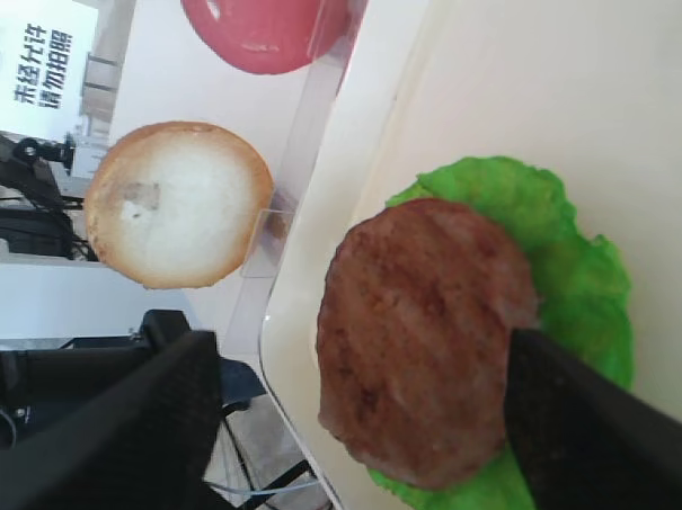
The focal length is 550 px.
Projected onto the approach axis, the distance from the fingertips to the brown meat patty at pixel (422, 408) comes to 1.6cm.
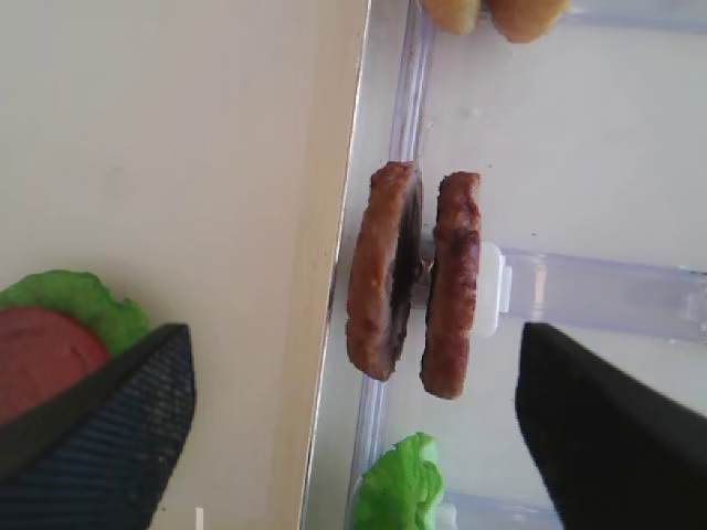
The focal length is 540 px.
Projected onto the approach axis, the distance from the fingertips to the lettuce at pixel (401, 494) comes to 9.2cm.
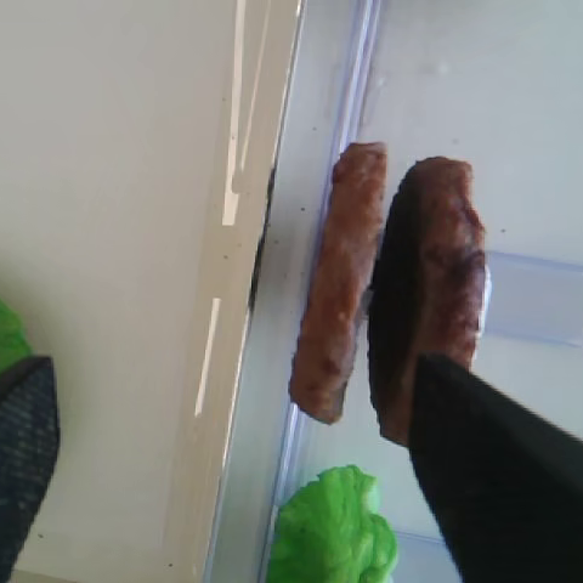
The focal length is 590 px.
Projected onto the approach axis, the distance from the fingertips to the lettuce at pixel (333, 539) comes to 7.7cm.
